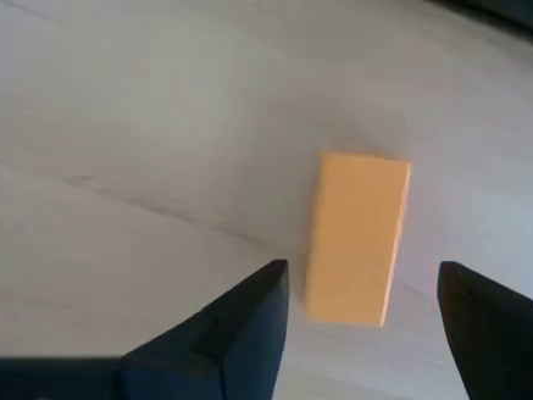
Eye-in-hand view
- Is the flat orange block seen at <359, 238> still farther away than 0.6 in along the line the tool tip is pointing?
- Yes
